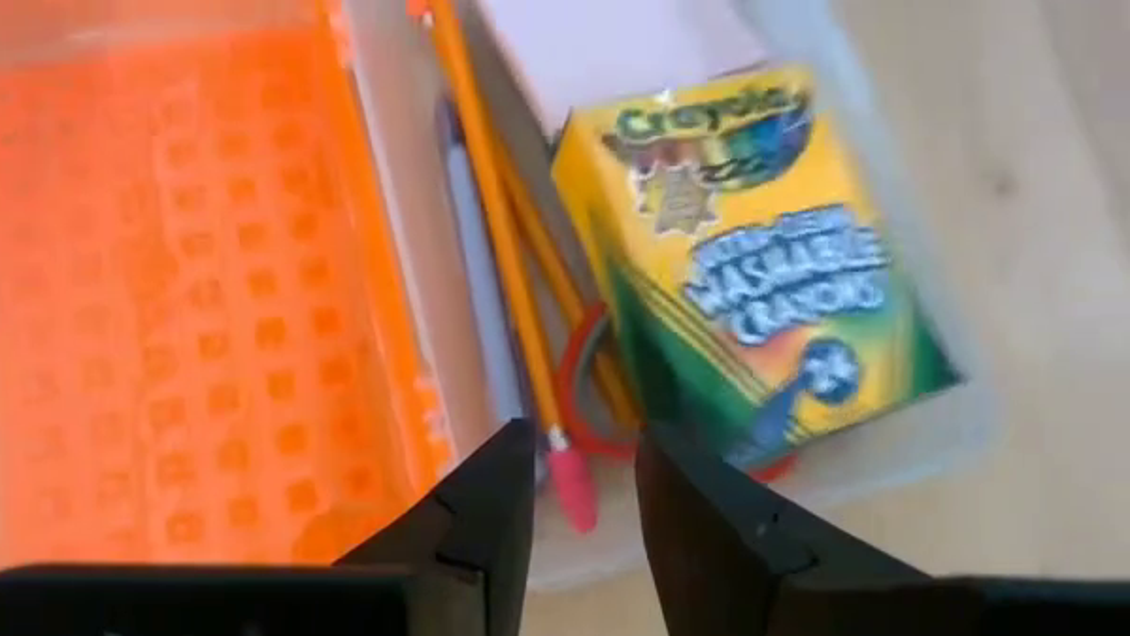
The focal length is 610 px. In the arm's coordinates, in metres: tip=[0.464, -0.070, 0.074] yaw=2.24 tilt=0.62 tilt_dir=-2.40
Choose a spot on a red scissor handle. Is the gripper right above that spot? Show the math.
Red scissor handle: at (583, 378)
Where the gripper would land: (579, 476)
Offset right in the picture ≈ 0.001 m
Offset up in the picture ≈ 0.026 m
Picture right, in the arm's axes = (cos(yaw), sin(yaw)) = (cos(2.24), sin(2.24)) = (-0.620, 0.784)
Picture up, in the arm's axes = (-sin(yaw), cos(yaw)) = (-0.784, -0.620)
Move = offset right * picture right + offset up * picture up = 0.001 * (-0.620, 0.784) + 0.026 * (-0.784, -0.620) = (-0.021, -0.015) m
Goal = tip + move = (0.464, -0.070) + (-0.021, -0.015) = (0.443, -0.085) m
Distance to move = sqrt((-0.021)^2 + (-0.015)^2) = 0.026 m
Lined up (within 0.02 m)? 0.026 >= 0.02, so no
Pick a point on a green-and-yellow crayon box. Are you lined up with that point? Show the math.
Green-and-yellow crayon box: at (753, 265)
Where the gripper would land: (579, 476)
Offset right in the picture ≈ 0.040 m
Offset up in the picture ≈ 0.044 m
Picture right, in the arm's axes = (cos(yaw), sin(yaw)) = (cos(2.24), sin(2.24)) = (-0.620, 0.784)
Picture up, in the arm's axes = (-sin(yaw), cos(yaw)) = (-0.784, -0.620)
Move = offset right * picture right + offset up * picture up = 0.040 * (-0.620, 0.784) + 0.044 * (-0.784, -0.620) = (-0.059, 0.004) m
Goal = tip + move = (0.464, -0.070) + (-0.059, 0.004) = (0.405, -0.066) m
Distance to move = sqrt((-0.059)^2 + 0.004^2) = 0.059 m
Lined up (within 0.02 m)? 0.059 >= 0.02, so no
